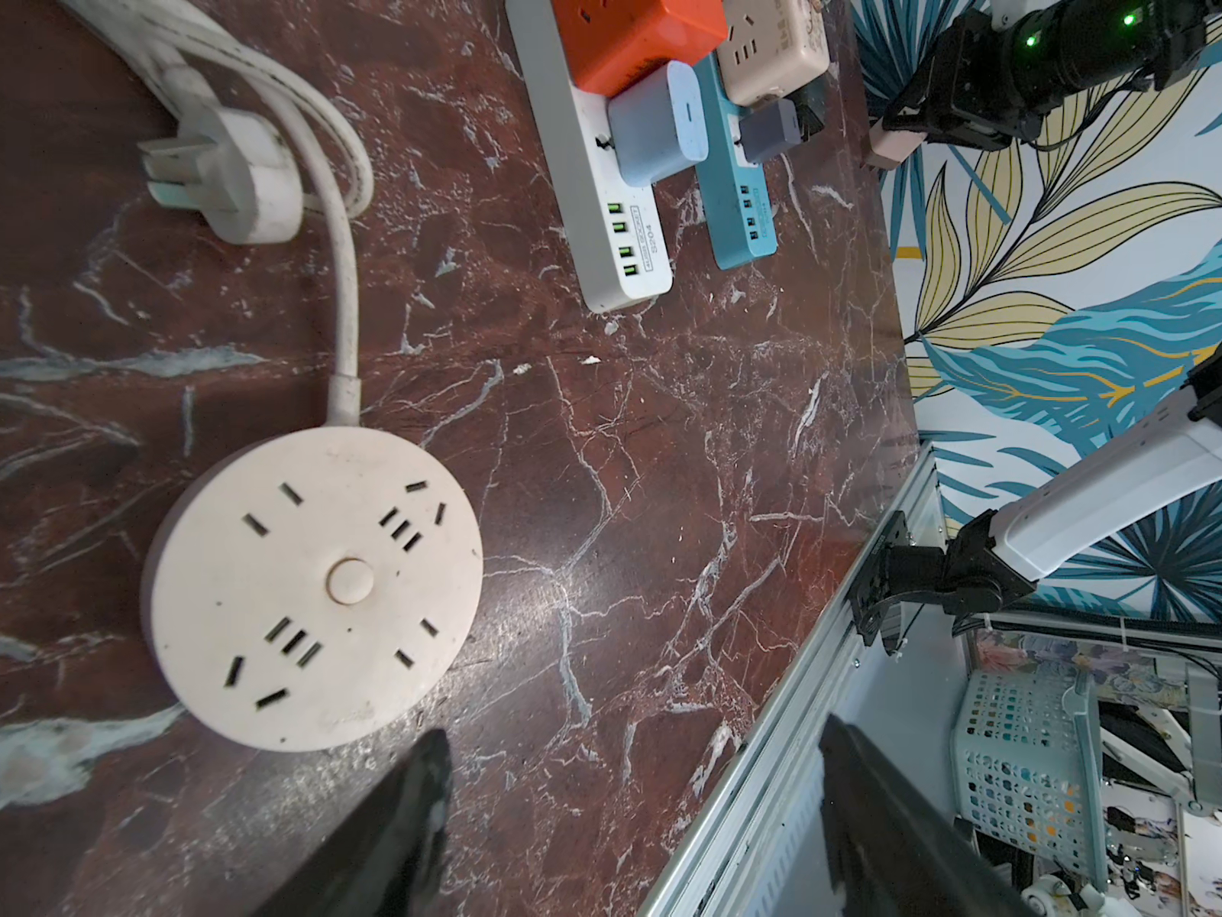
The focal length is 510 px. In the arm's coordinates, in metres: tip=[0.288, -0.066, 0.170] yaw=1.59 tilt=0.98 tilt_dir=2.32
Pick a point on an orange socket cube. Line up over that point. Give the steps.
Orange socket cube: pixel (622, 36)
Where the gripper would land: (374, 644)
Gap right in the image ≈ 0.079 m
Gap up in the image ≈ 0.249 m
Image right, in the arm's axes = (cos(yaw), sin(yaw)) = (cos(1.59), sin(1.59)) = (-0.019, 1.000)
Image up, in the arm's axes = (-sin(yaw), cos(yaw)) = (-1.000, -0.019)
Move = gap right · image right + gap up · image up = 0.079 · (-0.019, 1.000) + 0.249 · (-1.000, -0.019) = (-0.251, 0.074) m
Goal = tip + move = (0.288, -0.066) + (-0.251, 0.074) = (0.037, 0.008) m
Distance to move = √((-0.251)² + 0.074²) = 0.262 m
Lined up before the move (within 0.02 m)? 0.262 ≥ 0.02, so no
